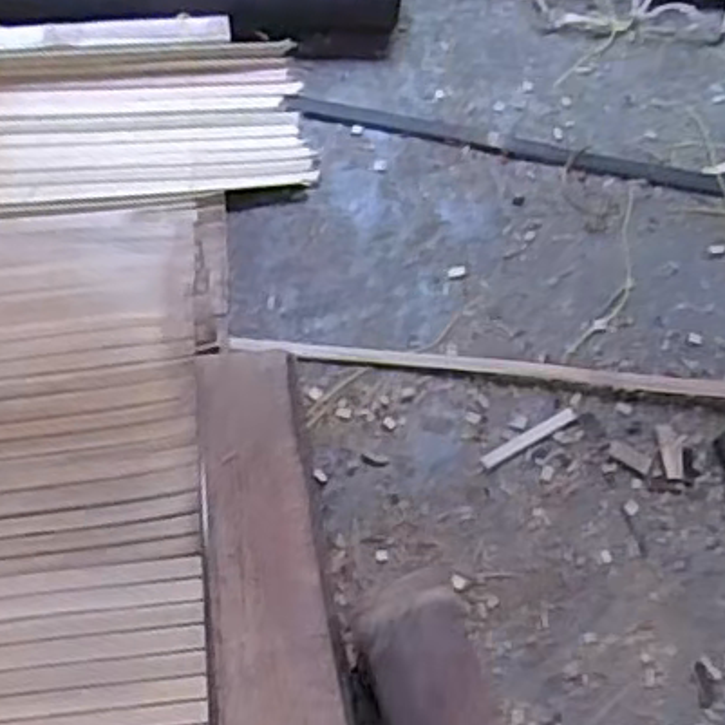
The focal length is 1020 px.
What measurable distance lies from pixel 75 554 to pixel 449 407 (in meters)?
0.264

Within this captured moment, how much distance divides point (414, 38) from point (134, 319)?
364mm

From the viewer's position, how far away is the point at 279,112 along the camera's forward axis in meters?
0.787

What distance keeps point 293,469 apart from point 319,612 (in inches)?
3.38

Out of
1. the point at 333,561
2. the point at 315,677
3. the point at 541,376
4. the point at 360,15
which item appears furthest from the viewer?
the point at 360,15

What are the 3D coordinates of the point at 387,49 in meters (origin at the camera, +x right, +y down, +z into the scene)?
(0.020, -0.254, 0.832)

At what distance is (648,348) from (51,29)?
49.9 centimetres

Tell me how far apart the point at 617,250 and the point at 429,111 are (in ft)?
0.597

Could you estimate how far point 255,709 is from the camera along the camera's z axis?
21.89 inches

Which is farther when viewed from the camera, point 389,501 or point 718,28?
point 718,28

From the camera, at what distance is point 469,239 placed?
757 millimetres

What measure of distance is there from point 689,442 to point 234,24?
1.490ft

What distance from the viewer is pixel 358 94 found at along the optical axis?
802 millimetres

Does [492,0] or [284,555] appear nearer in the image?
[284,555]

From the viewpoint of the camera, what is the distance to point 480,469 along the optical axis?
2.232 feet

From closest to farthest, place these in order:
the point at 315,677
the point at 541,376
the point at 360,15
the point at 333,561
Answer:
the point at 315,677 → the point at 333,561 → the point at 541,376 → the point at 360,15

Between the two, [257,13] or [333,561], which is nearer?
[333,561]

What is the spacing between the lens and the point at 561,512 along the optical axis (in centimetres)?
67.0

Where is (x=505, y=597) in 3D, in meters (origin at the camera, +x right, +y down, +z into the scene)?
(0.089, 0.147, 0.645)

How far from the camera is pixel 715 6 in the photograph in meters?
0.862

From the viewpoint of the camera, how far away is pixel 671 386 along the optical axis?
2.321ft

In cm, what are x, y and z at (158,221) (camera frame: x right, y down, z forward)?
(-13.8, -9.5, 68.7)

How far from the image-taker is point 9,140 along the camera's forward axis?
74.6 centimetres
